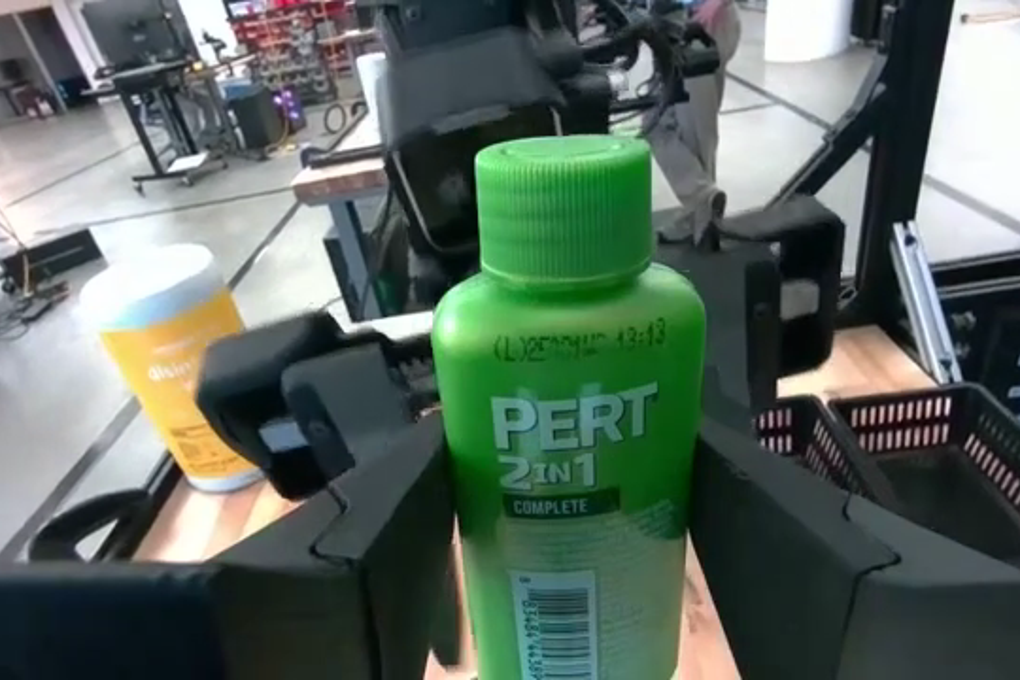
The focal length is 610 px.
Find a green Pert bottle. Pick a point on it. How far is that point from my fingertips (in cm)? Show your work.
Where the fingertips would meet: at (569, 453), depth ≈ 11.0 cm
Green Pert bottle: at (569, 333), depth ≈ 7.8 cm
Ahead = object depth - fingertip depth = 7.8 - 11.0 = -3.2 cm
Right of the fingertips ≈ -0.3 cm
Down from the fingertips ≈ -2.1 cm
Distance = √(ahead² + right² + down²) = √((-3.2)² + (-0.3)² + (-2.1)²) = 3.8 cm
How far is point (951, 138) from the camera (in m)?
3.22
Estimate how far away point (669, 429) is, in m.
0.09
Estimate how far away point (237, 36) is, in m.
5.07
